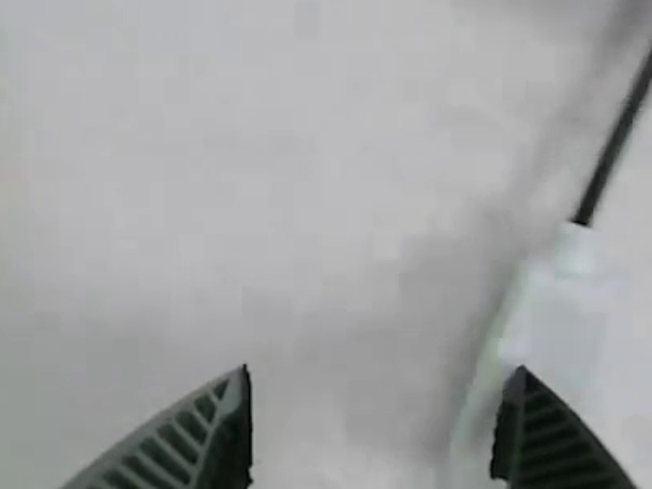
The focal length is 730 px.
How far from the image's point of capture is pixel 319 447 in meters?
0.158

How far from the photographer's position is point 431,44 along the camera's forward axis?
0.136 meters

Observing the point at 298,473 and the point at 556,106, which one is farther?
the point at 298,473

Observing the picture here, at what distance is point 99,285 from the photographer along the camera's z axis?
15.6cm

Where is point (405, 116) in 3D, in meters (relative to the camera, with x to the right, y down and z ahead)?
(0.015, -0.024, 0.139)

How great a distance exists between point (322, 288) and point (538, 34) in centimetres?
6.2

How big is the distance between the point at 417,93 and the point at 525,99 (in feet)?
0.064

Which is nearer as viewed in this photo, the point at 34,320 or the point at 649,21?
the point at 649,21

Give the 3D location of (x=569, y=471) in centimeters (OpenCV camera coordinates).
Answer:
(3.3, 3.1, 10.1)

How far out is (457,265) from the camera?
145 millimetres

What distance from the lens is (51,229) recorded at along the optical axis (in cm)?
15.4

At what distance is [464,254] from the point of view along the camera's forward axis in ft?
0.473

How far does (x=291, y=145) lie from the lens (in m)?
0.143

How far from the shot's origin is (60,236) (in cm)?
15.4

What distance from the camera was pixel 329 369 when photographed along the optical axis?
0.154 m

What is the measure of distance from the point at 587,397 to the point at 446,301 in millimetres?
34

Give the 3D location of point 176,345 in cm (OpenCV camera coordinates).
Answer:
(-3.2, 2.2, 15.7)

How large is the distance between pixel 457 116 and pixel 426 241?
2.5cm

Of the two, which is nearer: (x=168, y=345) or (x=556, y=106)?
(x=556, y=106)

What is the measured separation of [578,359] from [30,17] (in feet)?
0.416
